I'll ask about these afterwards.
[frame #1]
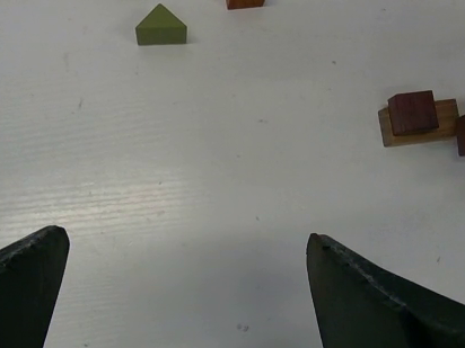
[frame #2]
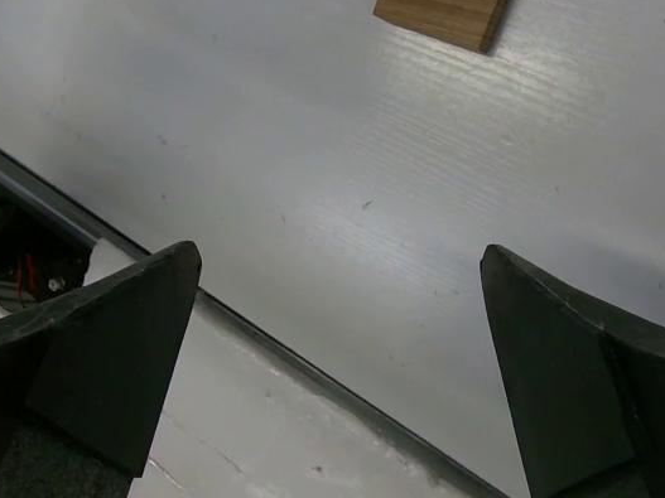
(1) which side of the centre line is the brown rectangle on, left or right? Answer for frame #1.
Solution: right
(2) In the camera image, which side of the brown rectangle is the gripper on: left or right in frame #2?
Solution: left
